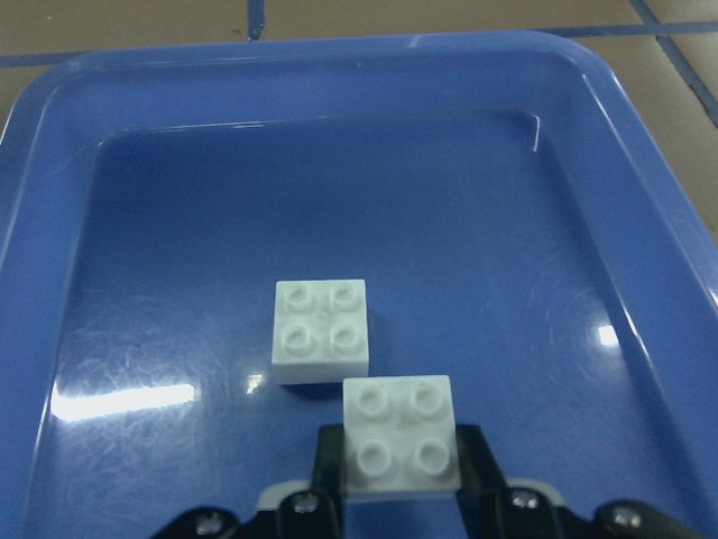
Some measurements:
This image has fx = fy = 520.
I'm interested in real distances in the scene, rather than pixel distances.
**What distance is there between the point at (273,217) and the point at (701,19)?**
298 millimetres

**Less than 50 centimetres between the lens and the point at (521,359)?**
Yes

